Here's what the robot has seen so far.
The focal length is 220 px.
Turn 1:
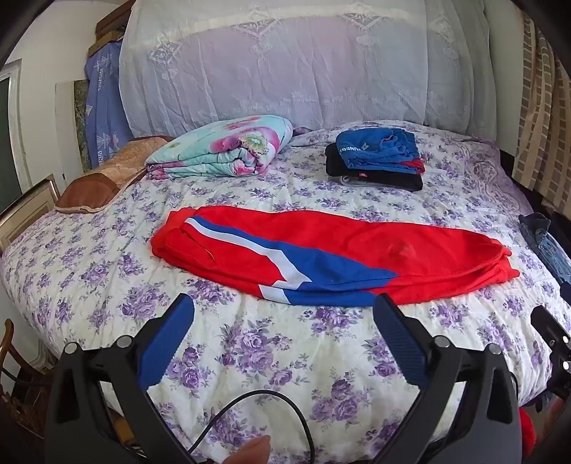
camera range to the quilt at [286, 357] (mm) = 197
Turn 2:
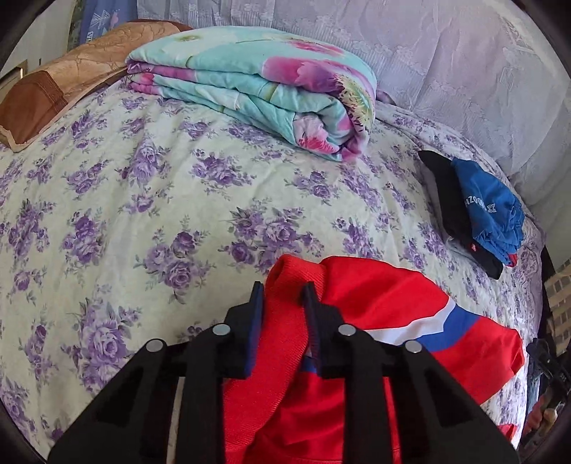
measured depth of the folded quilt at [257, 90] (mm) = 239
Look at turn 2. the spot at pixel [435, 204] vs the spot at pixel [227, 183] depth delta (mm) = 143
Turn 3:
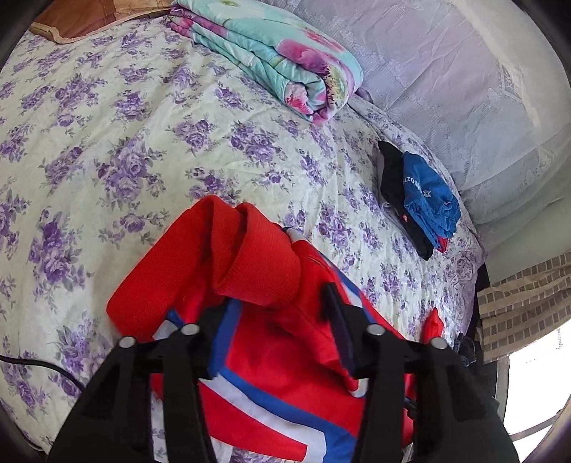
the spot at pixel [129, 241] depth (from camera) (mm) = 133
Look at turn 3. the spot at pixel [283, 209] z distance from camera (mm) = 239
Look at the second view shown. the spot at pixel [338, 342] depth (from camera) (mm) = 75
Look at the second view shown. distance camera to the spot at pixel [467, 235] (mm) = 254
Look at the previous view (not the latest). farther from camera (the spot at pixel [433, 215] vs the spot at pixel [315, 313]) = spot at pixel [433, 215]
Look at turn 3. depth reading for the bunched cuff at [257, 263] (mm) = 100
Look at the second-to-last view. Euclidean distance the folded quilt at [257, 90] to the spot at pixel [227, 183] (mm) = 148
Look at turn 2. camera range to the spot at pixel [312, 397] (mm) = 106
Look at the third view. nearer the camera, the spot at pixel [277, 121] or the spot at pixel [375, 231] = spot at pixel [277, 121]
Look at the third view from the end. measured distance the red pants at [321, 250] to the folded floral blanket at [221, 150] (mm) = 428
